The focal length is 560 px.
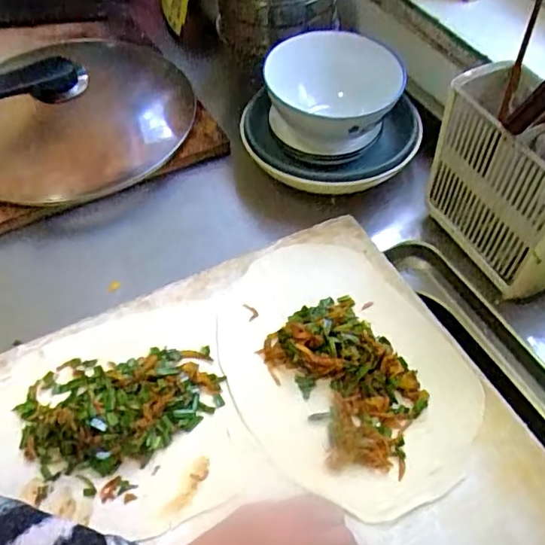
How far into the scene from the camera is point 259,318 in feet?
1.655

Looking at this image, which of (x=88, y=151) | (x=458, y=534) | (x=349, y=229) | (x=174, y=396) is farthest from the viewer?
(x=88, y=151)

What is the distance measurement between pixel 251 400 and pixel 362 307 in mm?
135

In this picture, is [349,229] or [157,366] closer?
[157,366]

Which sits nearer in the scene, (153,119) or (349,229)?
(349,229)

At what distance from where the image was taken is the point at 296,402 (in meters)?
0.462

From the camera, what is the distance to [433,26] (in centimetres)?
60.9

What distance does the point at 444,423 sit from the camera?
45.0 centimetres

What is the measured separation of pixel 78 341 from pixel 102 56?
0.368 m

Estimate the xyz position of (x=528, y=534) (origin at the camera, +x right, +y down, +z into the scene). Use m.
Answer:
(0.185, 0.189, 0.403)

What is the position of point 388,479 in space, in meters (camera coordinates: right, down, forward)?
(0.088, 0.157, 0.424)

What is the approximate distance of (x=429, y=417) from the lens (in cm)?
45.1

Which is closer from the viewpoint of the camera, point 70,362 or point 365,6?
point 70,362

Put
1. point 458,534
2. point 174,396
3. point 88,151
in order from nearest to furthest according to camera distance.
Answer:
point 458,534 < point 174,396 < point 88,151

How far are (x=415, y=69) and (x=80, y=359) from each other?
0.462 meters

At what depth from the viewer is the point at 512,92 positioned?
20.20 inches

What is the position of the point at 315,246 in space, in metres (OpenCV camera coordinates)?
(0.043, -0.026, 0.556)

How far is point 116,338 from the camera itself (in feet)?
1.614

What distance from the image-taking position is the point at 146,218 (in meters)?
0.609

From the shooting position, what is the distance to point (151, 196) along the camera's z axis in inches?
24.45

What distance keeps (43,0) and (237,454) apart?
68.7 cm

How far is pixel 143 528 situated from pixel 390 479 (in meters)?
0.187

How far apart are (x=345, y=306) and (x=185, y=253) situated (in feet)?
0.646
